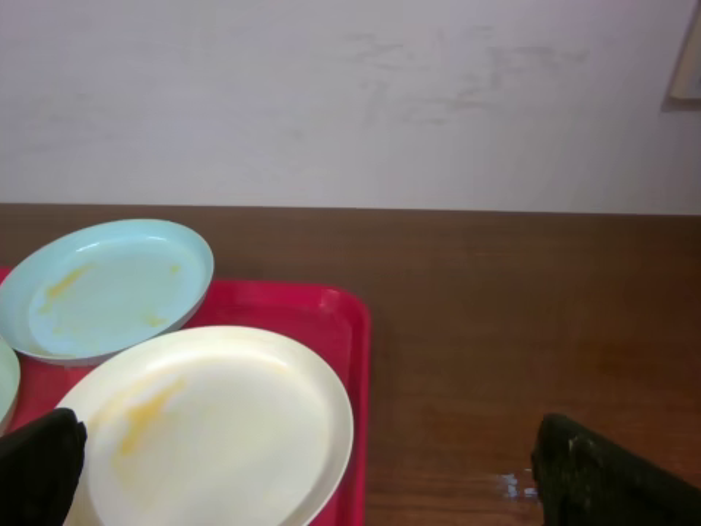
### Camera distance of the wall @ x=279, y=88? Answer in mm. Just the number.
560

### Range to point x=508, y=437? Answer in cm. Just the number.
31.2

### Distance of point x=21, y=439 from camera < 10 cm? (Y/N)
Y.

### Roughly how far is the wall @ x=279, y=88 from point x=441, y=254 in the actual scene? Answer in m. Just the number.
0.273

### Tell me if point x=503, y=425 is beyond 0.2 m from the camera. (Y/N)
Y.

